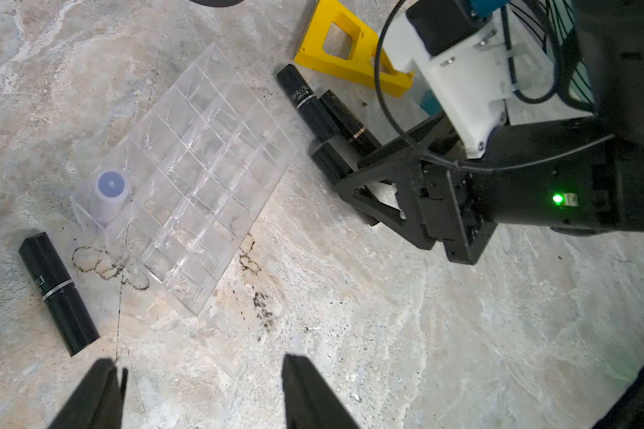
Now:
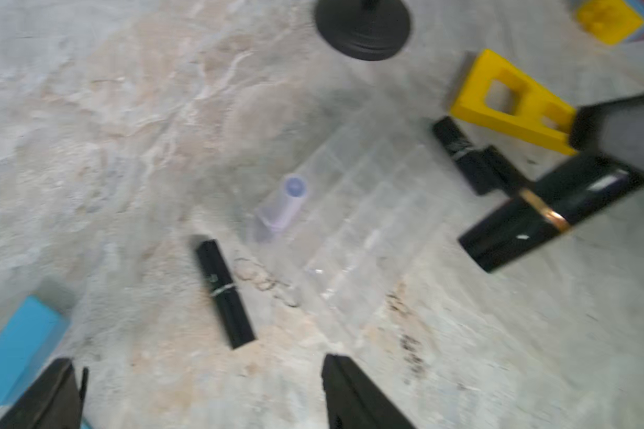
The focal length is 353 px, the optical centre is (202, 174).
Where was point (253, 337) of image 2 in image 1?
[96, 335]
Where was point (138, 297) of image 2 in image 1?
out of view
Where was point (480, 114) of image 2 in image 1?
[320, 60]
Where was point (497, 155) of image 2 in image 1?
[335, 100]
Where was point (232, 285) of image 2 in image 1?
[68, 282]
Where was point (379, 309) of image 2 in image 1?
[231, 272]
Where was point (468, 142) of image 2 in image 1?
[309, 90]
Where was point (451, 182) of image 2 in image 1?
[295, 131]
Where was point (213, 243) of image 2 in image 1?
[42, 237]
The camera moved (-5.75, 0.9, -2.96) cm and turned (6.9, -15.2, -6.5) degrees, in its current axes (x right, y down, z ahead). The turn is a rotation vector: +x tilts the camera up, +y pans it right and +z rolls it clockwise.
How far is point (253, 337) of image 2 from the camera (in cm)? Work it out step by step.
Match in image 1: (96, 335)
Lens distortion: small, but non-square pixels can throw off triangulation
Depth by eye ≈ 25.2 cm
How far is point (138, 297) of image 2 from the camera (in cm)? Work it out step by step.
Match in image 1: out of view, so can't triangulate
Depth by eye ≈ 27.4 cm
